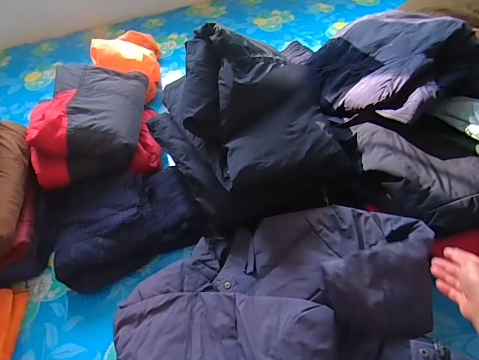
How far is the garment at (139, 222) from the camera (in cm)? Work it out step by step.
Edges: (54, 270), (197, 202)
True size ~ 39.4 cm
Size in pixels = sqrt((197 - 54)**2 + (270 - 202)**2) = 158 px
Focal length ~ 330 px
Distance from the camera = focal length * true size / size in pixels = 330 * 39.4 / 158 = 82.3 cm
